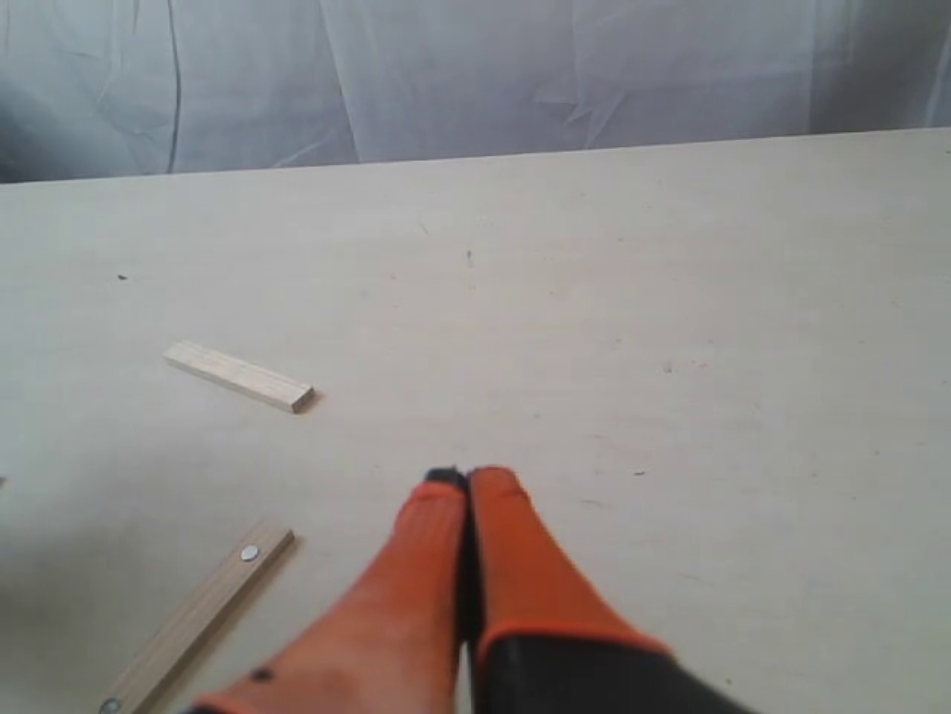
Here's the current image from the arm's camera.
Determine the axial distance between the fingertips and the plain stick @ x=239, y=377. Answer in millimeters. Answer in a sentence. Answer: The fingertips would draw even with the plain stick @ x=239, y=377 after a forward move of 291 mm.
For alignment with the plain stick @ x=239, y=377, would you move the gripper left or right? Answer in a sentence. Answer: To line up with the plain stick @ x=239, y=377, the gripper must shift left.
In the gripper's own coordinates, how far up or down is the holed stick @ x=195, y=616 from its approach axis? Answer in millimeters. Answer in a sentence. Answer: The up/down move of the end effector in its own frame that lines it up with the holed stick @ x=195, y=616 is 150 mm down.
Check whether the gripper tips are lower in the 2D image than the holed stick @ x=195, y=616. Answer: No.
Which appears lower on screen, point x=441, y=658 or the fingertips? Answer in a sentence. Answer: Point x=441, y=658 is lower in the frame.
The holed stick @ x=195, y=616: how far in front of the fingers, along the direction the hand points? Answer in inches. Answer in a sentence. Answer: In the gripper's forward direction, the gap from the tips to the holed stick @ x=195, y=616 measures 5.8 in.
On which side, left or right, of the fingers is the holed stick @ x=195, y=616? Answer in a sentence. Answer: To grasp the holed stick @ x=195, y=616, the jaws have to slide left.
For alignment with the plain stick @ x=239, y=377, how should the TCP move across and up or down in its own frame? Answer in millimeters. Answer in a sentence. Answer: Aligning the claw with the plain stick @ x=239, y=377 in the gripper's frame takes 132 mm left and 105 mm down.
